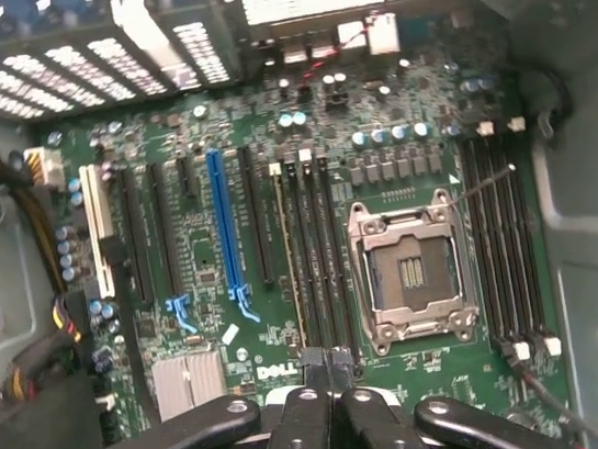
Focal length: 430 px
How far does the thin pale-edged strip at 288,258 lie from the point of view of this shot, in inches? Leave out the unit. 11.3
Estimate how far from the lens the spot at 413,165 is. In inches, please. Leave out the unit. 11.1
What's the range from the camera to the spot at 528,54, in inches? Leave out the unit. 10.7
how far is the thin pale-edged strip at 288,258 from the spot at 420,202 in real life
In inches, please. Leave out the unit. 3.8
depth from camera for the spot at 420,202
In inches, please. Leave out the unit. 11.3
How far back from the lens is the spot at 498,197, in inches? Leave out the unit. 11.3
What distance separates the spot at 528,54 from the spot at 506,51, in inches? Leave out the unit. 0.7
